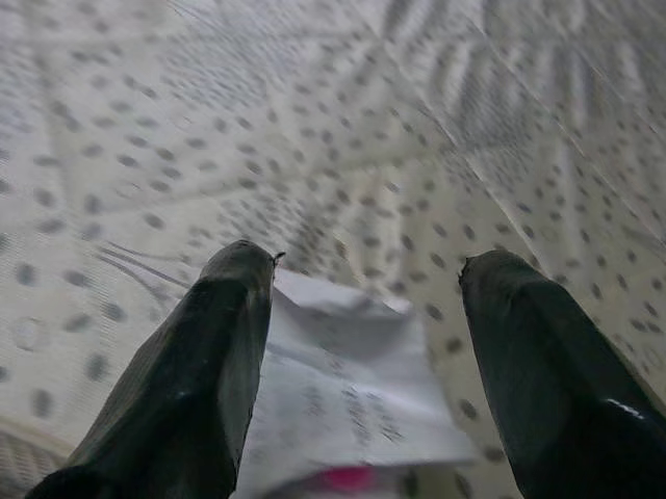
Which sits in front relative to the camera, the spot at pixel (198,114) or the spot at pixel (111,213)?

The spot at pixel (111,213)

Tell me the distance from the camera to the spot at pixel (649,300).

8.7 inches

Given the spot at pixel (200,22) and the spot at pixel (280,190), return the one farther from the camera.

The spot at pixel (200,22)

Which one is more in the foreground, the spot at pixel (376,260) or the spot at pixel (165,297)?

The spot at pixel (165,297)

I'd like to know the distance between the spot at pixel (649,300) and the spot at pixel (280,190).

7.8 inches

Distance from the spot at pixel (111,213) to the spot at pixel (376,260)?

4.3 inches

